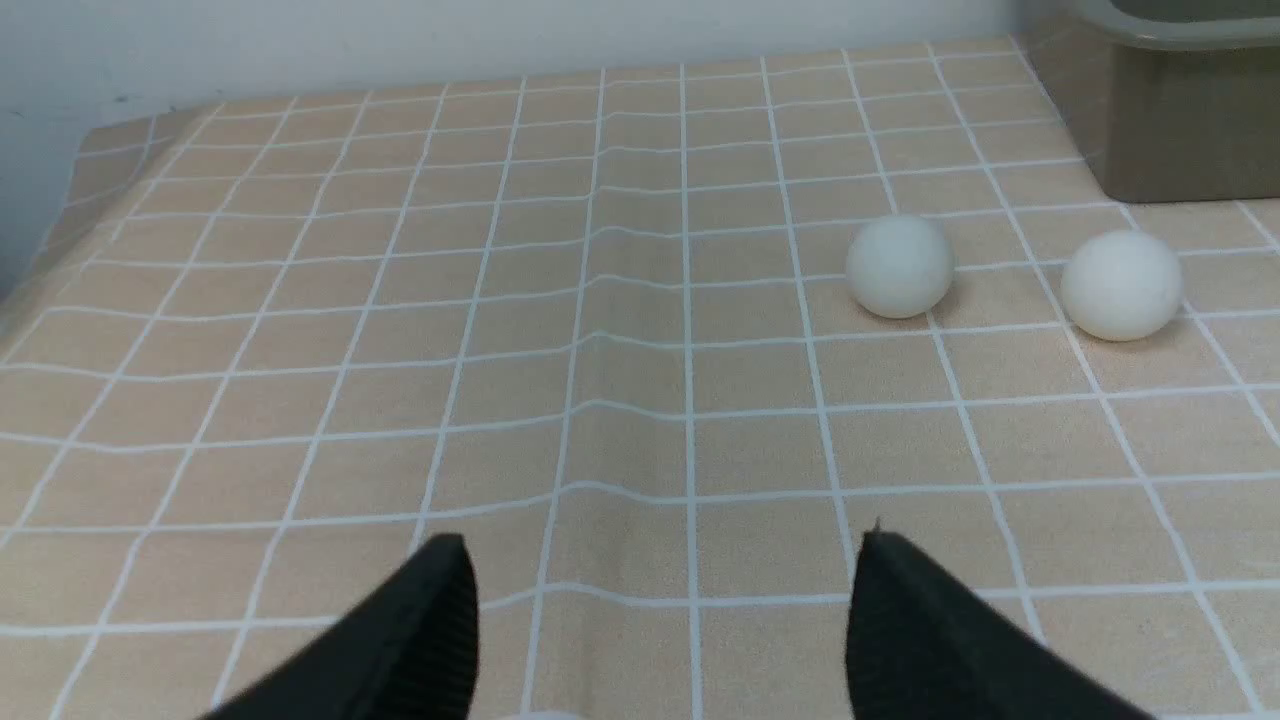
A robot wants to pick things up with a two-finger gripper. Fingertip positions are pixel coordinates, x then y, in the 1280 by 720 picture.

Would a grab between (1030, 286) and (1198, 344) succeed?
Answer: Yes

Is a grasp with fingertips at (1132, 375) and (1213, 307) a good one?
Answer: No

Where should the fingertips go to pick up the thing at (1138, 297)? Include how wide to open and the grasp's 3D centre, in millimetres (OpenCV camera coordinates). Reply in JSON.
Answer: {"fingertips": [[1043, 278], [1191, 345]], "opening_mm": 56, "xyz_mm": [171, -22, 330]}

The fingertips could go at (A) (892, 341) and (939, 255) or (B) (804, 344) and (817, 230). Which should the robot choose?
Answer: A

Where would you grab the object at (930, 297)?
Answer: [[829, 297], [964, 280]]

